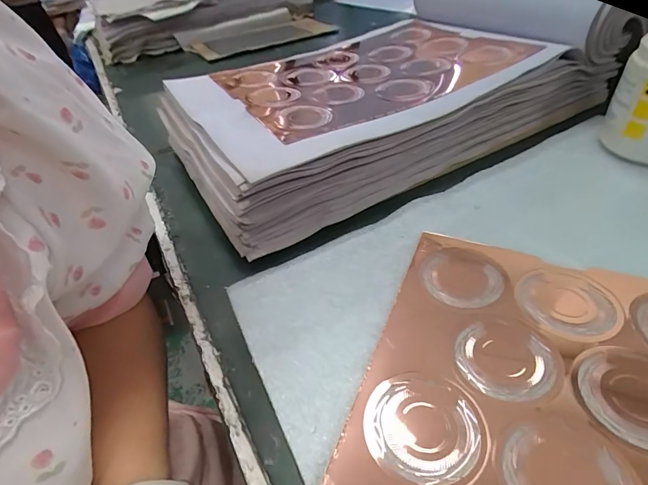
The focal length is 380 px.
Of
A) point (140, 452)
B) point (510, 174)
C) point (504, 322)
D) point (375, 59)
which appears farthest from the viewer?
point (375, 59)

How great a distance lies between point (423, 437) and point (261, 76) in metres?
0.40

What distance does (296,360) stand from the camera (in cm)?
23.8

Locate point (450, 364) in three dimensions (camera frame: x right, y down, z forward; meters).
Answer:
(0.074, 0.071, 0.225)

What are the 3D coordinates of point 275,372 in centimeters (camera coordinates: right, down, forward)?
(-3.0, 7.9, 23.4)

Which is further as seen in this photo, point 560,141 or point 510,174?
point 560,141

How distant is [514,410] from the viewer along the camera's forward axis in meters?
0.20

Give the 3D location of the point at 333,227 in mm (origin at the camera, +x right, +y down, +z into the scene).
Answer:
(8, -13, 326)

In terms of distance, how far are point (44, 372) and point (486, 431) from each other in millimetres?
210

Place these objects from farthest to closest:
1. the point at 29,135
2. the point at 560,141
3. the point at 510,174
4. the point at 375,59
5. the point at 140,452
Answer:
the point at 375,59
the point at 560,141
the point at 510,174
the point at 140,452
the point at 29,135

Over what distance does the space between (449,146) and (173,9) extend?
665mm

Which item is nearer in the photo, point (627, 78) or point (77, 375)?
point (77, 375)

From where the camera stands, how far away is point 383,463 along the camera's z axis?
0.624 ft

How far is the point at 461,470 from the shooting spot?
0.19m

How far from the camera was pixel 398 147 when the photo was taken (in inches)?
12.99

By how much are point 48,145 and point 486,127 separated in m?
0.35

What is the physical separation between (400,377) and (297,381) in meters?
0.06

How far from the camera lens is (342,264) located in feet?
0.98

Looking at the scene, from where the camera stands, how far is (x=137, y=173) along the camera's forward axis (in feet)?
0.73

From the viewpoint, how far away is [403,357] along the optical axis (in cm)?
23.0

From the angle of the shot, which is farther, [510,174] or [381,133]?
[510,174]

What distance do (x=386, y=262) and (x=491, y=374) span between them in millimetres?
108

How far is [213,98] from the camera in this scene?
400 millimetres
